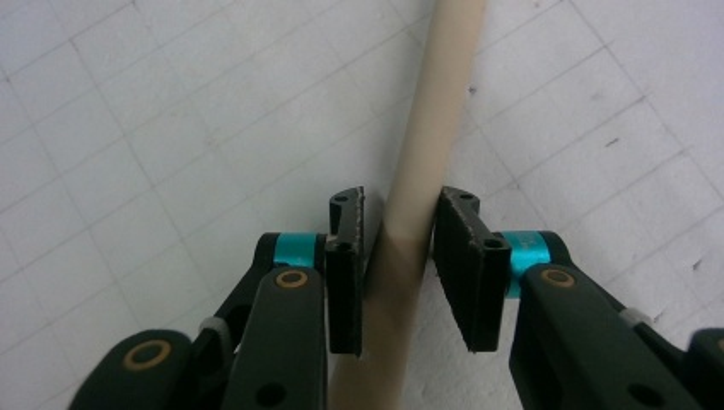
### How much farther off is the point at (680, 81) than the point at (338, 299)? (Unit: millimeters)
Approx. 45mm.

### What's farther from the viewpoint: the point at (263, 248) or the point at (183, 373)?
The point at (263, 248).

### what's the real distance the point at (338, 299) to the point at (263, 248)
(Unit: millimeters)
Approx. 20mm.

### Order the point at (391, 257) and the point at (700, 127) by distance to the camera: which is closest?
The point at (391, 257).

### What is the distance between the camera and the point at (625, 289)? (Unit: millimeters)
Approx. 106mm.

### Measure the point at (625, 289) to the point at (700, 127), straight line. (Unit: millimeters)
Approx. 54mm.

